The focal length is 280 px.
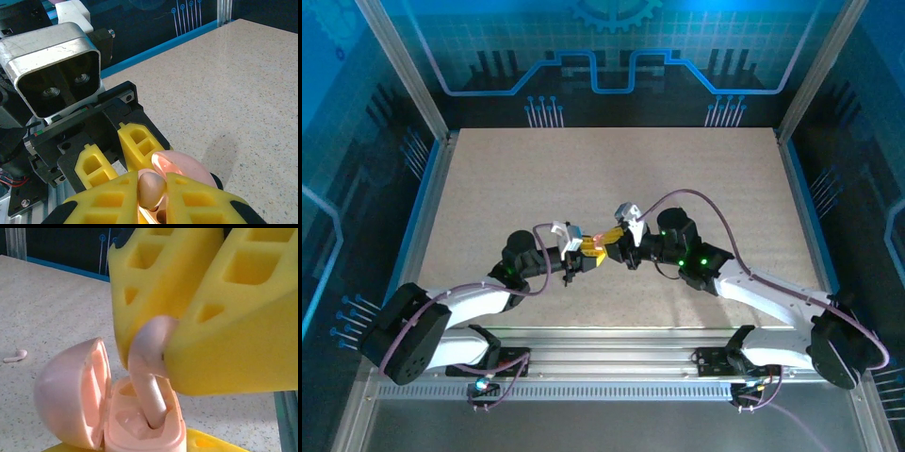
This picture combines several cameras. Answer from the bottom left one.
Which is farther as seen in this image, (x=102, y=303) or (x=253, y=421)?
(x=102, y=303)

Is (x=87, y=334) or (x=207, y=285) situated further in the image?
(x=87, y=334)

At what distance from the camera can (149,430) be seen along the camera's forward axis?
2.85 inches

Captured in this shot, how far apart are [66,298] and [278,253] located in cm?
57.4

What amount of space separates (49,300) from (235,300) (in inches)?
22.13

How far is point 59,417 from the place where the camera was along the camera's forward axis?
0.198 feet

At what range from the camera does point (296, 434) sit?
37.6 centimetres

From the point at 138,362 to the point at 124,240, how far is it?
0.142 feet

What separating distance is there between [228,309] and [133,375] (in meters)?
0.027

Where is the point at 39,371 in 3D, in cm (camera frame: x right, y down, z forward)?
(-15.0, 4.3, 38.3)

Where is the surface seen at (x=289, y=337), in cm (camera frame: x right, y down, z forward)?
(3.0, -0.1, 6.2)

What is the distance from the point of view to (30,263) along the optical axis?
745 mm

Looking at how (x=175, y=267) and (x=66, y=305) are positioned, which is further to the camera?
(x=66, y=305)

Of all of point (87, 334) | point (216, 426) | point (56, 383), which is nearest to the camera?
point (56, 383)

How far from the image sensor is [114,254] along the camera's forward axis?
88mm

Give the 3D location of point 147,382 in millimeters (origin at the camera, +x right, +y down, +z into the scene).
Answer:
(0, 10, 70)

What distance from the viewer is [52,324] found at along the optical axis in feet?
1.626

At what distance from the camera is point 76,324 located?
0.509 m

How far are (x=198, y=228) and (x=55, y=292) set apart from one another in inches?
22.68

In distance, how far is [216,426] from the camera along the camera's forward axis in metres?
0.350

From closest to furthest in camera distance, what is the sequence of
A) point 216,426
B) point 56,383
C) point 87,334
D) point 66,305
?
point 56,383, point 216,426, point 87,334, point 66,305

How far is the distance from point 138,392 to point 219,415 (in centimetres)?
32.1

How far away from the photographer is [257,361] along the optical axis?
65mm
